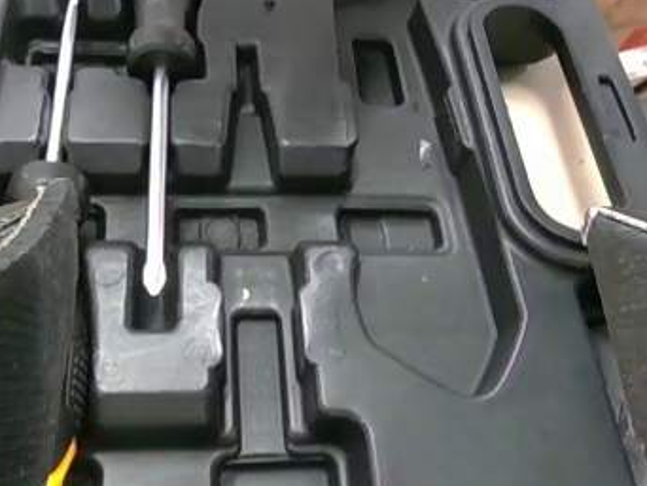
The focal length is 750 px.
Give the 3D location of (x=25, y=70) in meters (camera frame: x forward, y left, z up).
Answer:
(0.203, 0.083, 0.048)

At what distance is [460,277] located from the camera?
19.6cm

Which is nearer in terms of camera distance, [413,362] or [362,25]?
[413,362]

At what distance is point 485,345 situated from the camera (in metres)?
0.18

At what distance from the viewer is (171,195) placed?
20.1cm

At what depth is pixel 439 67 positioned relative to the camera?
22.7 centimetres

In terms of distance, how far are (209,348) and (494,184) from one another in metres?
0.09

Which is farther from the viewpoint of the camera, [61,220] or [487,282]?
[487,282]

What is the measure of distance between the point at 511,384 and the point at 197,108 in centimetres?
10.9

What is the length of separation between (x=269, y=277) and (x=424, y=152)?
0.06 m

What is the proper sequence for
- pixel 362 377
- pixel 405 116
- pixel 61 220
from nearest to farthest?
pixel 61 220, pixel 362 377, pixel 405 116

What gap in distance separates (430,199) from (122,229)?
0.09 metres

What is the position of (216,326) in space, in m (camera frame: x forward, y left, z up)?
(0.170, 0.025, -0.019)

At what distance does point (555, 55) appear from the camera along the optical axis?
252mm

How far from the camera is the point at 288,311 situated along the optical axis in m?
0.18

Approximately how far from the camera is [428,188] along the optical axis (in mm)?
213

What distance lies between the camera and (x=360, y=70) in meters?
0.24

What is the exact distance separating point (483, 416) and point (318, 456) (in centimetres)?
3.8

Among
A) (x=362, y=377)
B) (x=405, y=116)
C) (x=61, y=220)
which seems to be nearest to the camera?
(x=61, y=220)

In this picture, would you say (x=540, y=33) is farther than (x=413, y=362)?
Yes

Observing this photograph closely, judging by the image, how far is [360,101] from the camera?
227 millimetres

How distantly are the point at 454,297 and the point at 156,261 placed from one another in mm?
76

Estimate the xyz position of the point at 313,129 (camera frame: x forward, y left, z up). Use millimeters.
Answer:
(204, 3, 31)
